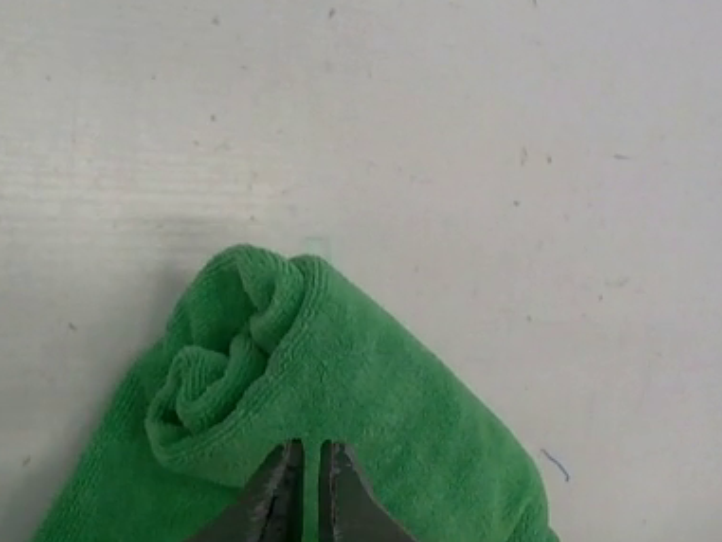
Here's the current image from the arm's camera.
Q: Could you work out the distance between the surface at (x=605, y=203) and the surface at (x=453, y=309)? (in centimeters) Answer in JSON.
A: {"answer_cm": 10.1}
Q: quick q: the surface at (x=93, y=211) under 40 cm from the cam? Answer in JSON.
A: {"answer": true}
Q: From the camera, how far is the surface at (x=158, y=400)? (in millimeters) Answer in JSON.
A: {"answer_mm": 198}
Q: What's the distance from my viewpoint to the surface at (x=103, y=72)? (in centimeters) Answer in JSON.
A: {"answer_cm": 22.1}
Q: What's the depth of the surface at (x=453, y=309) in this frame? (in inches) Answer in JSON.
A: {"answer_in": 11.4}
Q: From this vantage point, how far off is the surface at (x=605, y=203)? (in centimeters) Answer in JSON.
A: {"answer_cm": 34.0}
